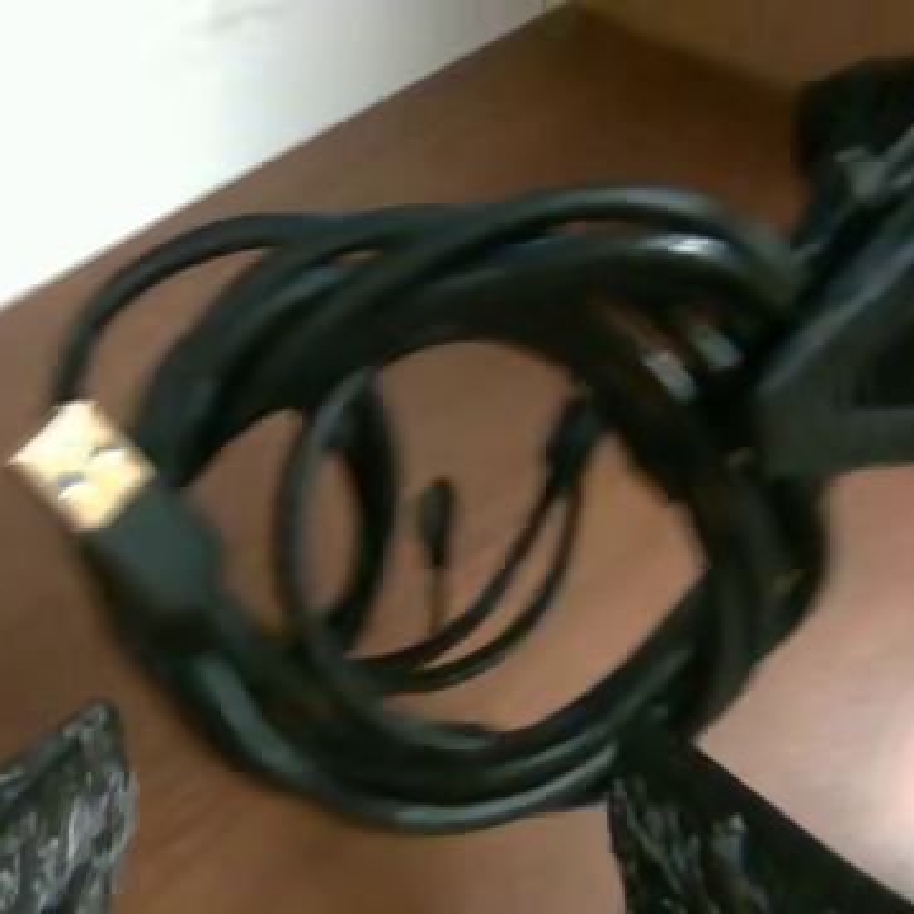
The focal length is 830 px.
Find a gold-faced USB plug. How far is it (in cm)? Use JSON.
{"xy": [92, 463], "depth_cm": 10.3}
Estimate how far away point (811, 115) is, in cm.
17.6
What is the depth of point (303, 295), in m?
0.120
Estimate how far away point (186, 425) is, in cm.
11.6
